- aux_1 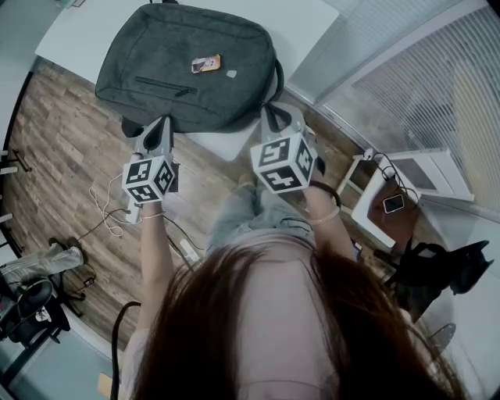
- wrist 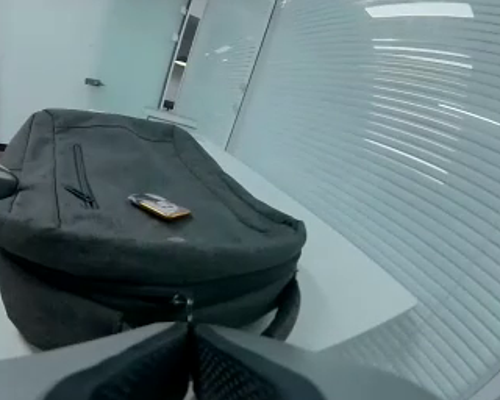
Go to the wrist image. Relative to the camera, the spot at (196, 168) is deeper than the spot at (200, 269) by 27.4 cm.
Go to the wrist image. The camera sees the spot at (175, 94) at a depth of 267.2 cm.
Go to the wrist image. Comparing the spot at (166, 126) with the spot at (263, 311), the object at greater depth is the spot at (166, 126).
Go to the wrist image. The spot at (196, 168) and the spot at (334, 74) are 52.1 cm apart.
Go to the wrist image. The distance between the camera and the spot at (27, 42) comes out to 156.3 cm.
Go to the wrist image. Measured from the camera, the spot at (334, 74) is 64.3 cm away.
